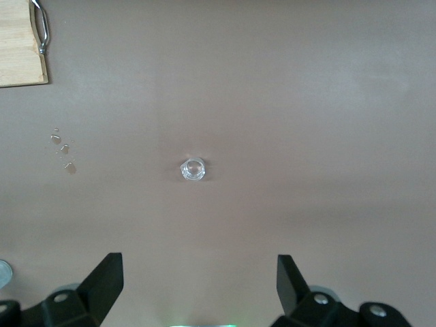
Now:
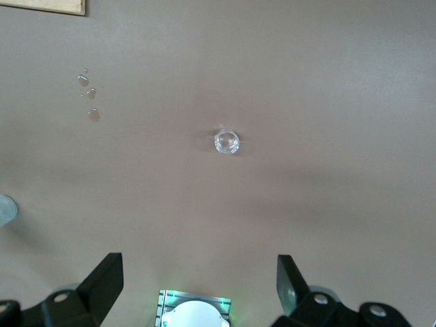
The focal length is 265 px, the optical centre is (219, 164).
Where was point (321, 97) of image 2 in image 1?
[274, 111]
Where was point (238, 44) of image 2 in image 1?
[188, 80]
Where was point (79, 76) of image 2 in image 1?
[51, 136]
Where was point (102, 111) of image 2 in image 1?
[77, 163]
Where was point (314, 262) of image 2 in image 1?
[309, 271]
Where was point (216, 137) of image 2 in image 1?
[183, 167]
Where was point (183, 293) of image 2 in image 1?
[188, 326]
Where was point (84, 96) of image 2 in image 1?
[59, 153]
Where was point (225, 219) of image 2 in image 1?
[211, 244]
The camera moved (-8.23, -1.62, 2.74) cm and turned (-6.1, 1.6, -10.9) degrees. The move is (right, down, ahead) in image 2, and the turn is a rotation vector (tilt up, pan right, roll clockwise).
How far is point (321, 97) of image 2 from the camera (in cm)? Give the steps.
In image 1: (274, 111)
Lens distortion: small
Corrected for the turn = (274, 111) rotated by (6.1, -1.6, 10.9) degrees = (280, 93)
Disparity in x = 280 - 321 = -41 px
Pixels from centre = 280 - 219 = 61 px
Depth = (focal length * move right - pixels from centre * move ahead) / disparity = (265 * (-8.23) - 61 * 2.74) / (-41) = (-2180.95 - 167.14) / (-41) = -2348.09 / (-41) = 57.3 cm
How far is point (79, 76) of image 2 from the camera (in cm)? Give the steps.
In image 1: (51, 136)
Lens distortion: small
Corrected for the turn = (51, 136) rotated by (6.1, -1.6, 10.9) degrees = (48, 73)
Disparity in x = 48 - 79 = -31 px
Pixels from centre = 48 - 219 = -171 px
Depth = (focal length * move right - pixels from centre * move ahead) / disparity = (265 * (-8.23) - (-171) * 2.74) / (-31) = (-2180.95 - (-468.54)) / (-31) = -1712.41 / (-31) = 55.2 cm
